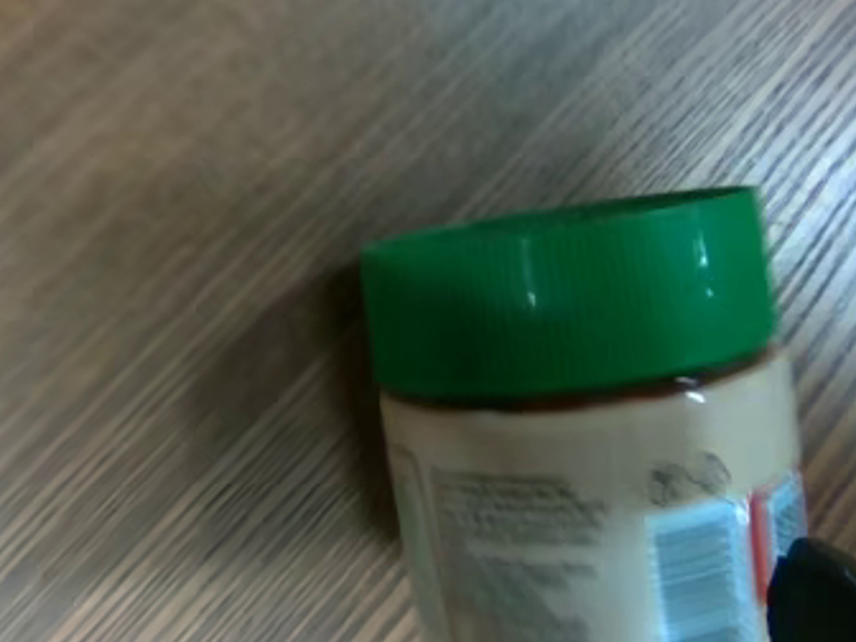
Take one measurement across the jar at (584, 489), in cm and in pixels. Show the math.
Physical size ≈ 6.5 cm
Edges: (401, 516), (799, 458)
Apparent size = √((799 - 401)² + (516 - 458)²) = 402 px
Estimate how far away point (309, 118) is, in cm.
16.6
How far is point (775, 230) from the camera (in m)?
0.201
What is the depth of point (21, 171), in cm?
15.1
